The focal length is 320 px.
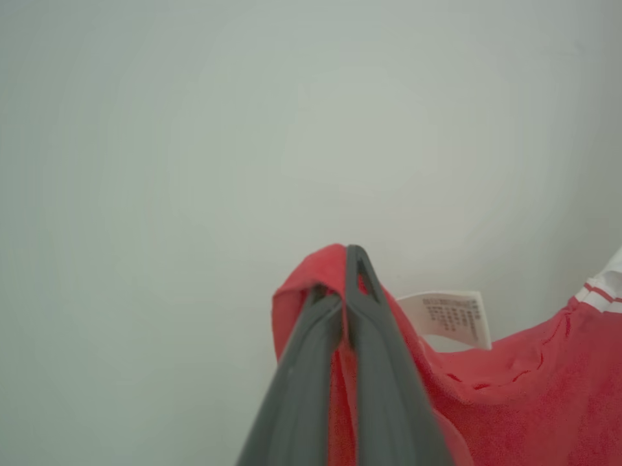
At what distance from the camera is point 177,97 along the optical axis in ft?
1.17

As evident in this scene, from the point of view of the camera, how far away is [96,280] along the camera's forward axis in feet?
0.96

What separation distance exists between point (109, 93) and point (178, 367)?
0.985 feet

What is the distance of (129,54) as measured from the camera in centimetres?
35.0

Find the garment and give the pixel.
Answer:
(573, 388)

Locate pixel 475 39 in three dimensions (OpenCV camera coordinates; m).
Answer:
(0.230, -0.271, 0.420)

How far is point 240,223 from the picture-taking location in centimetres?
32.6

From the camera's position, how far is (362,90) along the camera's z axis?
0.36 meters

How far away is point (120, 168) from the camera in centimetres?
34.5

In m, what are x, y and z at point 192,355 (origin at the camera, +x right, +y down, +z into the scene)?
(-0.126, 0.132, 0.337)

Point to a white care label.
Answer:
(449, 317)

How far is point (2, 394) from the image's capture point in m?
0.28

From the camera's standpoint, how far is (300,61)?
0.37m

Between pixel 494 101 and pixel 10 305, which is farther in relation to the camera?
pixel 494 101

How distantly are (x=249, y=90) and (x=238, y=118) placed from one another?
38 millimetres

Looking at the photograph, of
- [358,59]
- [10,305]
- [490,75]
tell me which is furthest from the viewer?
[490,75]

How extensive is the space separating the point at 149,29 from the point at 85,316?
303mm

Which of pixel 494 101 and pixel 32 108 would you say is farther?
pixel 494 101

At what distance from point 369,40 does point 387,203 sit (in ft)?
0.67
